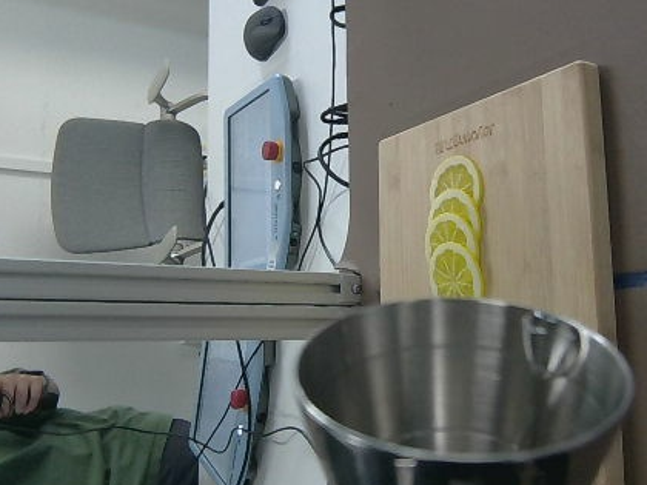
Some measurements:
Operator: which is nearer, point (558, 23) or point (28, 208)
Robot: Point (558, 23).
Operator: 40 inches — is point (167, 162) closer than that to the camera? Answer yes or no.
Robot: No.
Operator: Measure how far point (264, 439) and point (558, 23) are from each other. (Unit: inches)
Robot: ~31.6 inches.
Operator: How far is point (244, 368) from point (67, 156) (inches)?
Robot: ~53.7 inches.
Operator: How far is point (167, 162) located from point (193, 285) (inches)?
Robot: ~67.1 inches.
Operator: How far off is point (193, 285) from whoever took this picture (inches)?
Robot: ~24.0 inches.
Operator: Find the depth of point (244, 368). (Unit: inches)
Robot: ~43.5 inches.
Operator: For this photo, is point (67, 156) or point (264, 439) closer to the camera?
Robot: Point (264, 439).
